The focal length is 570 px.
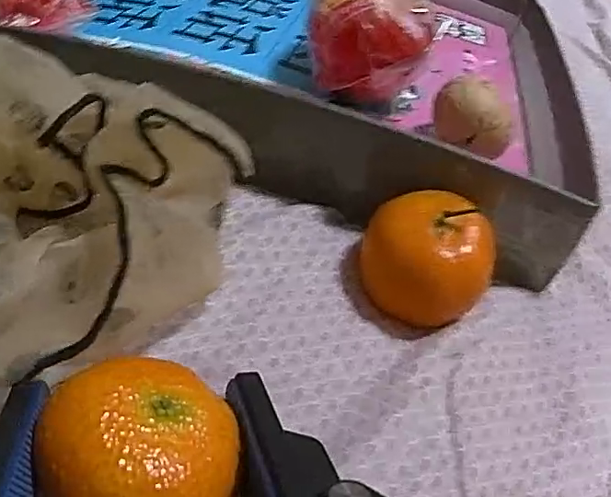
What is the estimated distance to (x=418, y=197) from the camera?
0.515 ft

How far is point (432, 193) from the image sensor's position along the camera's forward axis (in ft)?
0.522

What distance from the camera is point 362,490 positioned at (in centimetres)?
8.2

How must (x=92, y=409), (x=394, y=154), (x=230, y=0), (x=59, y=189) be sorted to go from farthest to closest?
(x=230, y=0) → (x=394, y=154) → (x=59, y=189) → (x=92, y=409)

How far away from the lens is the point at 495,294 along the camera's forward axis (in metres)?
0.171

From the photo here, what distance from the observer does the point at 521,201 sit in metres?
0.162

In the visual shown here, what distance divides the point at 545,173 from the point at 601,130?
0.093 meters

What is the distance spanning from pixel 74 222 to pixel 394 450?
9.1 centimetres

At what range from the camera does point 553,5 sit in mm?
398

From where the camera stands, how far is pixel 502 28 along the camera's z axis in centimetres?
32.5

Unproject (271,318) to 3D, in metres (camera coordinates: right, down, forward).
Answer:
(-0.009, 0.018, 0.147)

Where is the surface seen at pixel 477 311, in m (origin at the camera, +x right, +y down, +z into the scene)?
(0.052, 0.018, 0.163)

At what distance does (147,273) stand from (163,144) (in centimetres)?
2.8

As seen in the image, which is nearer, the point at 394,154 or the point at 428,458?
the point at 428,458

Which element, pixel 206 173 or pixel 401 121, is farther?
pixel 401 121

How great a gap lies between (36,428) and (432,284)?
10.1 centimetres

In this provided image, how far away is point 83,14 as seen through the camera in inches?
8.10

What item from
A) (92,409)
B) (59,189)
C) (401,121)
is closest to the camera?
(92,409)

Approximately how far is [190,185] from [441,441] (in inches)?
3.40

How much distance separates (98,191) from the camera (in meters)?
0.112

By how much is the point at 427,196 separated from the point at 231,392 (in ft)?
0.260

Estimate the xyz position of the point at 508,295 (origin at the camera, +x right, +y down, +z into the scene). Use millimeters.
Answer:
(66, 15, 172)

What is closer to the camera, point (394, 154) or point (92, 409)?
point (92, 409)
